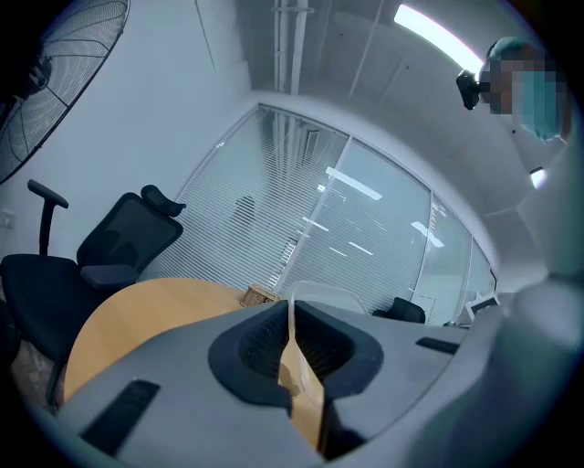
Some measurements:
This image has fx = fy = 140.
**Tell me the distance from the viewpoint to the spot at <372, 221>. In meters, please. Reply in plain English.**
Maybe 1.051m.

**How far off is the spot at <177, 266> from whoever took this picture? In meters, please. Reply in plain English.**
Estimated at 0.886m.

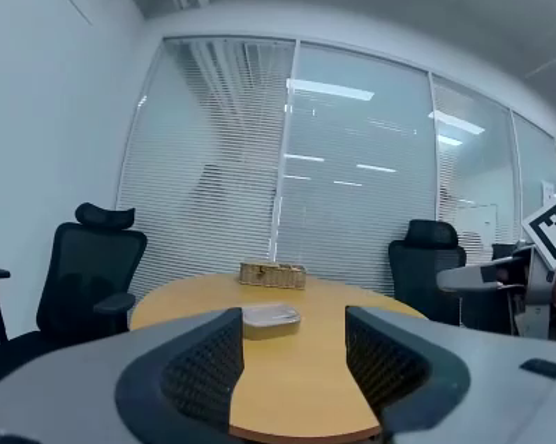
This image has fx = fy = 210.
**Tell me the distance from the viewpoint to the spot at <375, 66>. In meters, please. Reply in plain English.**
Maybe 1.293m.

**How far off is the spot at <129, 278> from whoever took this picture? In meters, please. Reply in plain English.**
Estimated at 0.957m.

